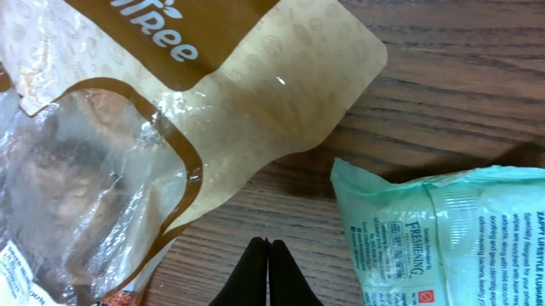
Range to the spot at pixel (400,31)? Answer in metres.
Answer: It's about 0.101 m away.
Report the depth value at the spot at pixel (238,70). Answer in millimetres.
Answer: Somewhere near 95 mm.
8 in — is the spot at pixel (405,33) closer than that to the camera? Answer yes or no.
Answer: Yes
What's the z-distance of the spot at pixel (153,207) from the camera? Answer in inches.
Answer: About 4.4 in from the camera.
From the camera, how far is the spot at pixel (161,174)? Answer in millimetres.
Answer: 103 mm.
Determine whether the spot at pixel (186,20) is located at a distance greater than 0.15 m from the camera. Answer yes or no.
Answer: No
